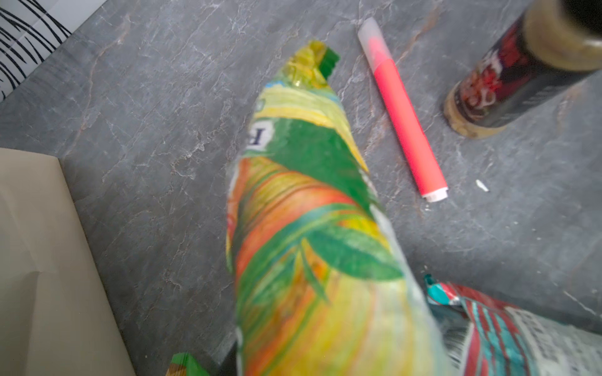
From the camera's point of view, is the red marker near (403, 120) more than 10 cm away?
[A] Yes
[B] No
[A] Yes
Is the surface at (452, 347) more distant from the camera than 5 cm?
[A] No
[B] Yes
[B] Yes
Which is further into the scene, the surface at (457, 206) or the surface at (137, 82)?
[A] the surface at (457, 206)
[B] the surface at (137, 82)
[B] the surface at (137, 82)
Can you tell how far the surface at (446, 222) is from the camera?
[A] 26 cm
[B] 14 cm
[C] 48 cm
[D] 89 cm
[B] 14 cm
distance from camera to the surface at (515, 296)?
[A] 13 cm
[B] 22 cm
[A] 13 cm
how far the surface at (457, 206) from the red marker near (403, 120)
[A] 11 cm
[B] 6 cm
[B] 6 cm
